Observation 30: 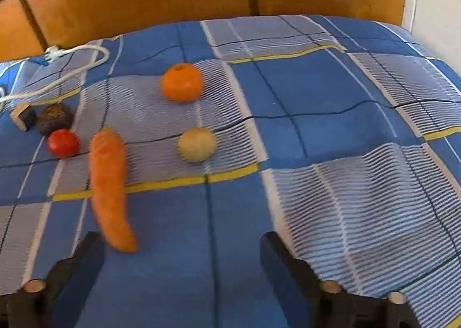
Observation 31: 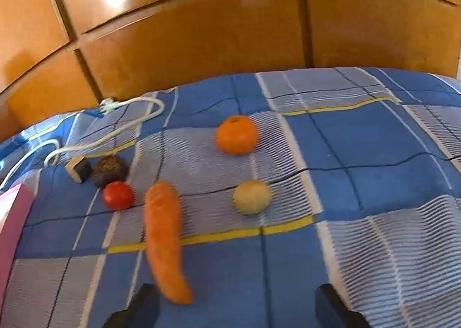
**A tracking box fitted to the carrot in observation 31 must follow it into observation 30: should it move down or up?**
up

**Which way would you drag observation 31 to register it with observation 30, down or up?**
up

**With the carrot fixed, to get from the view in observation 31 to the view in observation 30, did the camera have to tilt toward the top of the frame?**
no

